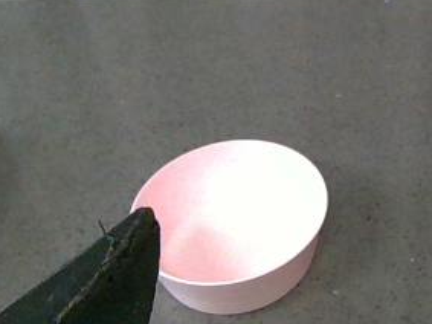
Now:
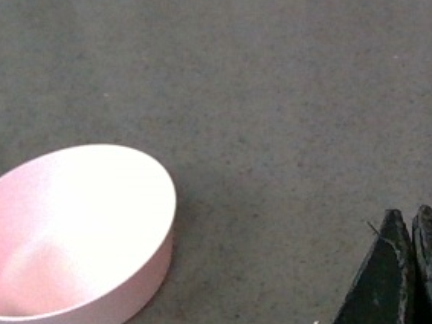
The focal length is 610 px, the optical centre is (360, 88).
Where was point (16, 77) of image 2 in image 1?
[37, 87]
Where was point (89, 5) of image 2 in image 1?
[102, 22]
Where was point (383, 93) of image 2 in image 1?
[376, 98]
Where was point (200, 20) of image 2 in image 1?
[206, 35]
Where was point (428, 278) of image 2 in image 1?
on the gripper
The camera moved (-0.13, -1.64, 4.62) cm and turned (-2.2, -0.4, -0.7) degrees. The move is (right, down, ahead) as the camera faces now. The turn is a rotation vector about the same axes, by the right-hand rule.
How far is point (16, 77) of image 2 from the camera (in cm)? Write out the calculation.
In image 1: (37, 87)
Lens distortion: too large to triangulate
Estimated depth: about 51.7 cm
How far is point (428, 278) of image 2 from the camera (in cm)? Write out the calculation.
In image 1: it moves with the camera, so can't triangulate
Estimated depth: about 8.2 cm
